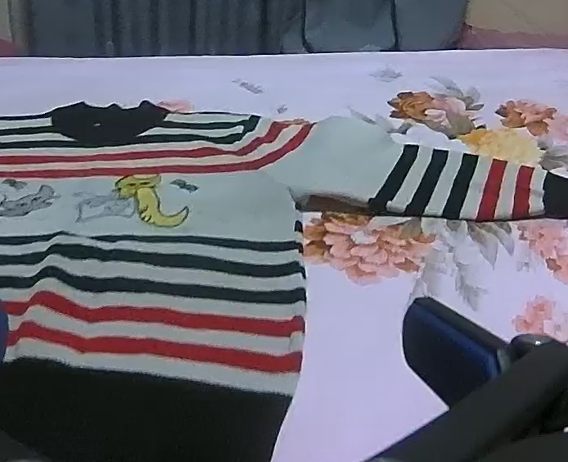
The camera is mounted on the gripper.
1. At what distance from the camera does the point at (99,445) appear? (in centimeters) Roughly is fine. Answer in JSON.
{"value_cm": 35}
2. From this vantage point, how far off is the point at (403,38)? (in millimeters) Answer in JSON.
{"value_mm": 1971}
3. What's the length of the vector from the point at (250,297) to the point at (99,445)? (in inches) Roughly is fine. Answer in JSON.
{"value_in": 7}
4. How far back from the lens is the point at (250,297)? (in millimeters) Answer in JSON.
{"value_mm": 473}
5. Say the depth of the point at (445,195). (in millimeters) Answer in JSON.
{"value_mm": 617}
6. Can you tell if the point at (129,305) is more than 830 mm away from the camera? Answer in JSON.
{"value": false}
